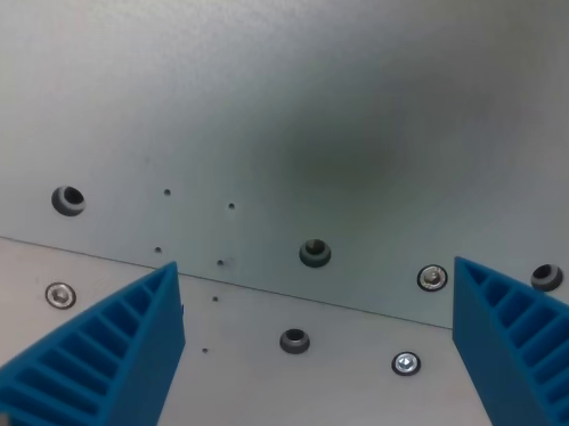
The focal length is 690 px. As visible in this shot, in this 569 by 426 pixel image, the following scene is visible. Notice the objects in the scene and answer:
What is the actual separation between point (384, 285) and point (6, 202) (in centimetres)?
17.8

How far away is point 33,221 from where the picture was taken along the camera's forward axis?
0.322m

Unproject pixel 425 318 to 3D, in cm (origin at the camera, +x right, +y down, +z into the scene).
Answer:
(7.0, 5.2, 33.8)

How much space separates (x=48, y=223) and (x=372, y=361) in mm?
170

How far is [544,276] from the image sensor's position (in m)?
0.328

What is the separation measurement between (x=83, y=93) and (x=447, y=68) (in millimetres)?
154

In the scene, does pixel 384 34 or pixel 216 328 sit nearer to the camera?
pixel 384 34

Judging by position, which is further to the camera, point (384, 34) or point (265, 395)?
point (265, 395)

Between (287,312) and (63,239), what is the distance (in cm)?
11.1

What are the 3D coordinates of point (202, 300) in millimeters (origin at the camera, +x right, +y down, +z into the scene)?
(-40, 42, 337)

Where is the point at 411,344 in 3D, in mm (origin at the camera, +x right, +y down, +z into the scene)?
(64, 66, 345)

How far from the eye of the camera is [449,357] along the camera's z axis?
1.137ft

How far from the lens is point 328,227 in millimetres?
321

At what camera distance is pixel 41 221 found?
32.2 centimetres

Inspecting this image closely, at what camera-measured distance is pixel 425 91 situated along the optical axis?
0.968 ft

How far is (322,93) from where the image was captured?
0.297 metres

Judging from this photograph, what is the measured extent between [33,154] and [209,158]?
0.076 m

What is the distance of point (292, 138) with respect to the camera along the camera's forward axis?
11.99 inches

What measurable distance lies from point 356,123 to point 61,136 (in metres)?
0.128

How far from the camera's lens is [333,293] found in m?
0.334
